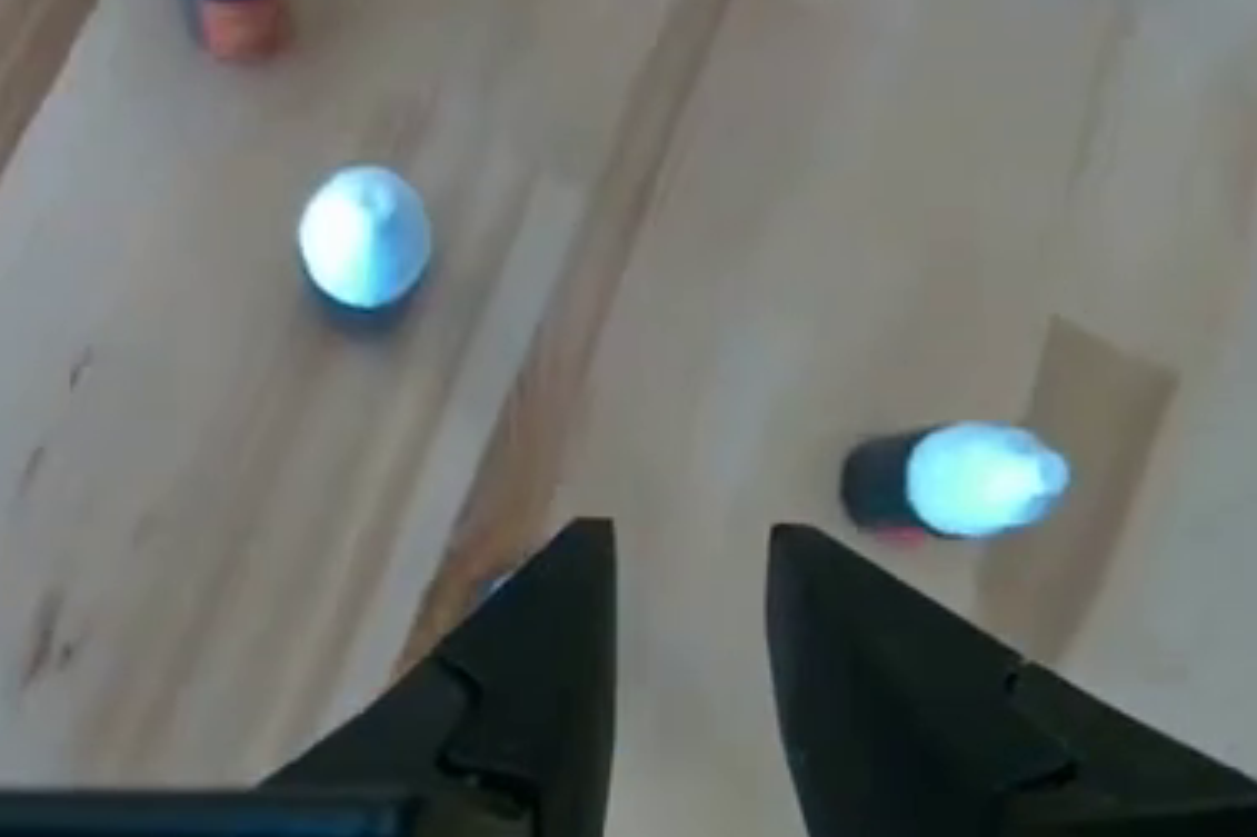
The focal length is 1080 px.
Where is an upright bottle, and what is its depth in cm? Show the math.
Position in the image: (365, 238)
Opposite edges: (315, 190), (414, 289)
Size in pixels = sqrt((414 - 315)**2 + (289 - 190)**2) = 140 px
True size ~ 2.0 cm
Depth = focal length * true size / size in pixels = 1080 * 2.0 / 140 = 15.4 cm
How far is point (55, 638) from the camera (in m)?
0.164
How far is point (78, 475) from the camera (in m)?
0.168
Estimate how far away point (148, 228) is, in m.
0.175
